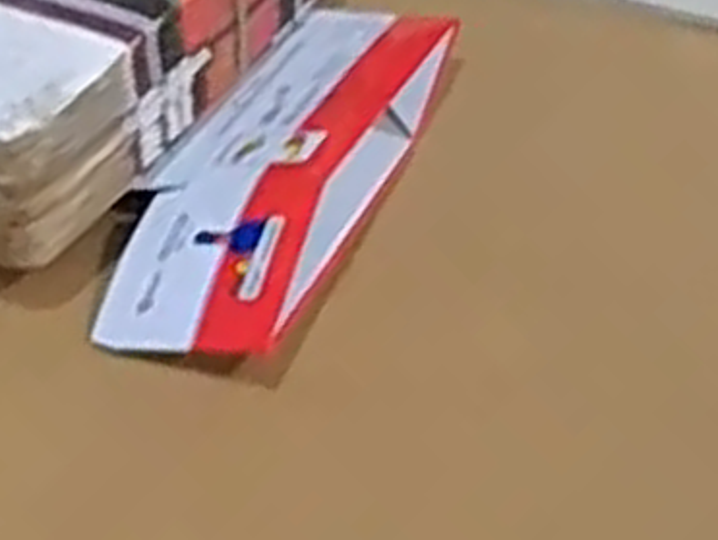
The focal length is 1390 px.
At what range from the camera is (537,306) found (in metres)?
0.842

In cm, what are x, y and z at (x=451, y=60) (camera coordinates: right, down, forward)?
(6.4, -14.5, 96.1)

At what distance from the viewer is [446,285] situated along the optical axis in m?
0.854

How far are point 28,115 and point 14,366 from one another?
13.1 centimetres

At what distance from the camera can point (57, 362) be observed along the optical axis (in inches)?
29.38

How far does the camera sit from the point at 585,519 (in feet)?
2.438

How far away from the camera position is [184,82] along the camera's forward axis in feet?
2.844

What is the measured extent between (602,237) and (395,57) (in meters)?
0.186

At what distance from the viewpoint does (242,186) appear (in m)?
0.818

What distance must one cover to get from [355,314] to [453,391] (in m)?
0.077

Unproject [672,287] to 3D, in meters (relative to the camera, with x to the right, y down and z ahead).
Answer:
(0.191, 0.011, 0.834)

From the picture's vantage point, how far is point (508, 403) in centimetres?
82.2

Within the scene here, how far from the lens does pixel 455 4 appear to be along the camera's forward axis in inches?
40.64

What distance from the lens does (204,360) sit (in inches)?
29.77

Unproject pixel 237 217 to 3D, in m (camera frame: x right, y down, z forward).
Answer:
(-0.067, -0.030, 0.795)

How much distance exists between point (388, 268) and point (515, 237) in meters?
0.083
